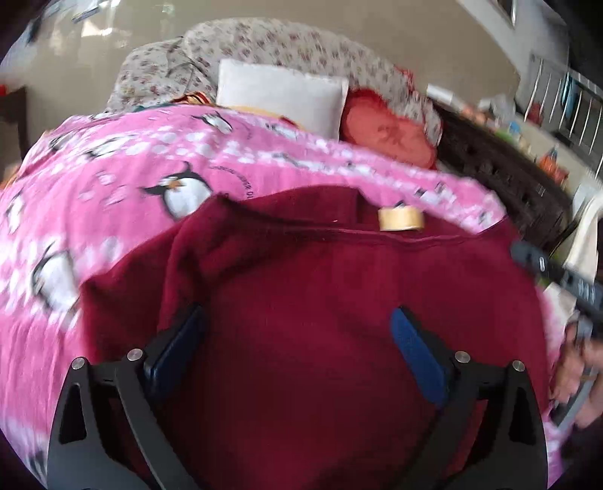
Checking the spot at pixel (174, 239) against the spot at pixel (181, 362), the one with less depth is the spot at pixel (181, 362).
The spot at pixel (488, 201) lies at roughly 16.2 inches from the camera.
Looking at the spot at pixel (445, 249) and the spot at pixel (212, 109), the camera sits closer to the spot at pixel (445, 249).
